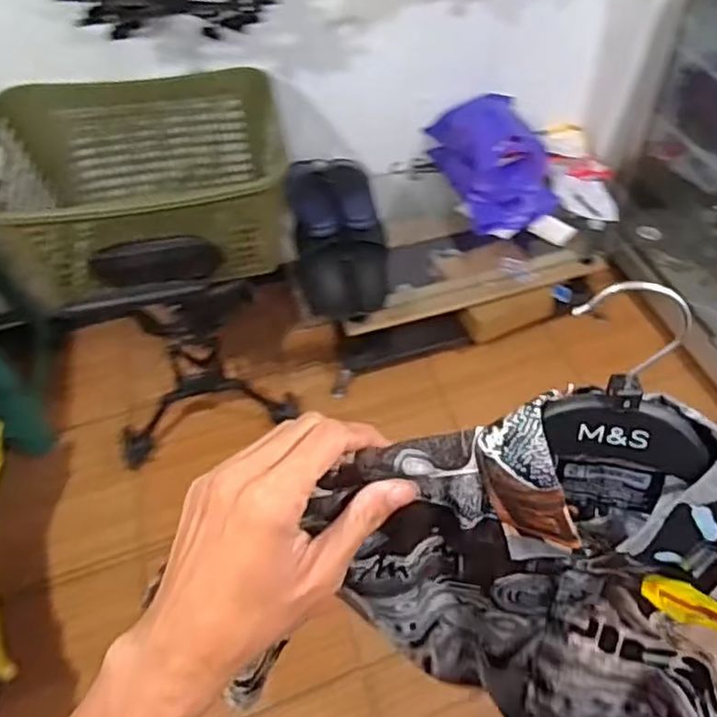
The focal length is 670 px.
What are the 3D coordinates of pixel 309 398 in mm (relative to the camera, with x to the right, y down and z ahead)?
(-112, 88, 1857)

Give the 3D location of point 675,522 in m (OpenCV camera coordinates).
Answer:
(0.163, 0.081, 0.336)

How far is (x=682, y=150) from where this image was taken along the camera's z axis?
71.94 inches

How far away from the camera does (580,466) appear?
1.184 ft

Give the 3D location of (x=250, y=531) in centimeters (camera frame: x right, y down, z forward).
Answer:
(-4.6, 7.6, 34.3)

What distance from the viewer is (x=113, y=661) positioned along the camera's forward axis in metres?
0.37

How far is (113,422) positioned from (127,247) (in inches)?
26.30

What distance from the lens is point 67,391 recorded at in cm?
194.1

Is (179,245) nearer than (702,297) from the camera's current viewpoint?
Yes

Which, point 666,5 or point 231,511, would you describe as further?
point 666,5

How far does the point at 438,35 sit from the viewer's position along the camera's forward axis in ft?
5.15

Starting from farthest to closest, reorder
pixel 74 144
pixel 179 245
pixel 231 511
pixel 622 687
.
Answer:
pixel 74 144, pixel 179 245, pixel 622 687, pixel 231 511

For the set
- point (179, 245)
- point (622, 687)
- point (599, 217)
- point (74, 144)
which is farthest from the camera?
point (599, 217)

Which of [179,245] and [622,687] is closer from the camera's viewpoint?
[622,687]

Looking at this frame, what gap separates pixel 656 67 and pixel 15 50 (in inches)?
59.25

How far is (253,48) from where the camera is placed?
4.931 ft

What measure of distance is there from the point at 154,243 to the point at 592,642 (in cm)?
112.3

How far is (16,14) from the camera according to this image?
1.42m

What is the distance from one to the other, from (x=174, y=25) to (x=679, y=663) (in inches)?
59.34

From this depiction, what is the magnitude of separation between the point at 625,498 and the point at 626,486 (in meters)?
0.01

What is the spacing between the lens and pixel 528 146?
1620 mm

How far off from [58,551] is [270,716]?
0.57m

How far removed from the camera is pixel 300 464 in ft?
1.15
